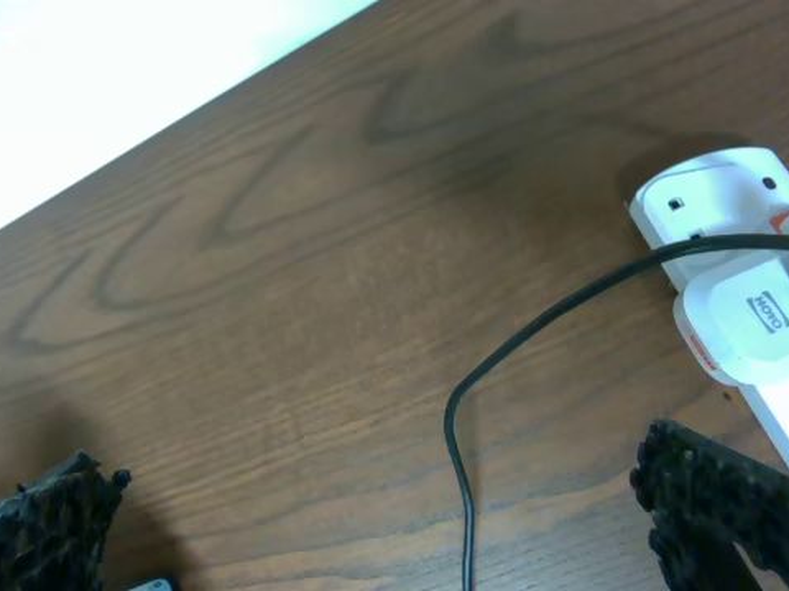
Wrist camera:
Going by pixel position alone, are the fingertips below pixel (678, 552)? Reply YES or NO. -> NO.
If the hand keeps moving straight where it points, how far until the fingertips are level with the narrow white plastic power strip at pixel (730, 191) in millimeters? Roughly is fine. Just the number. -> 176
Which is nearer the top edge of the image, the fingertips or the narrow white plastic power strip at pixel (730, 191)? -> The narrow white plastic power strip at pixel (730, 191).
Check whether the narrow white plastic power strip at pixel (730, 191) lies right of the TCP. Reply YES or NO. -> YES.
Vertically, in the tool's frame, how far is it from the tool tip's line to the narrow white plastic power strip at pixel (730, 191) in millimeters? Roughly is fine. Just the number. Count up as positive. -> 11
